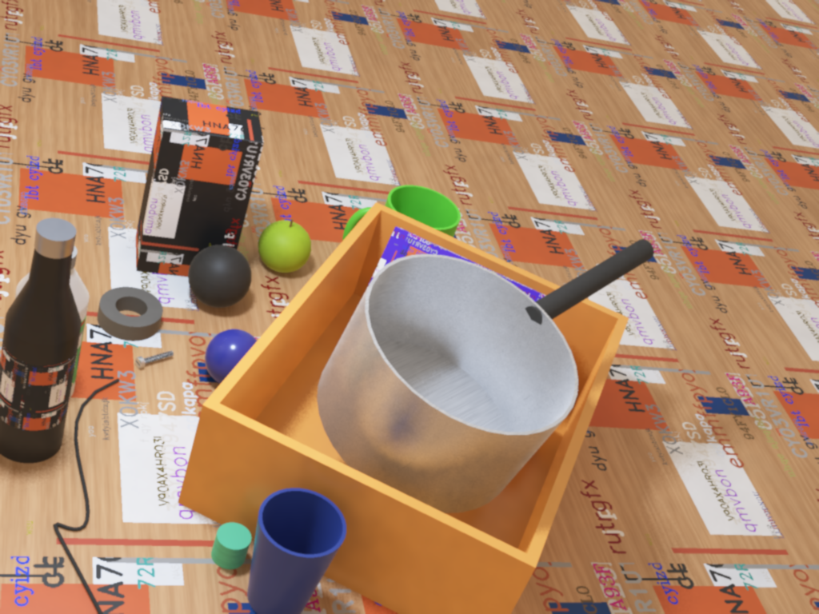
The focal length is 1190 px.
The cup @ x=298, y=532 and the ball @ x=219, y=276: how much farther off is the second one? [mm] 238
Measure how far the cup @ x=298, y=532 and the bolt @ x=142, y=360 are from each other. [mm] 274
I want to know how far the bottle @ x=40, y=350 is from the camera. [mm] 959
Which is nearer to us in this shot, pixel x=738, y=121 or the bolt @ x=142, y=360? bolt @ x=142, y=360
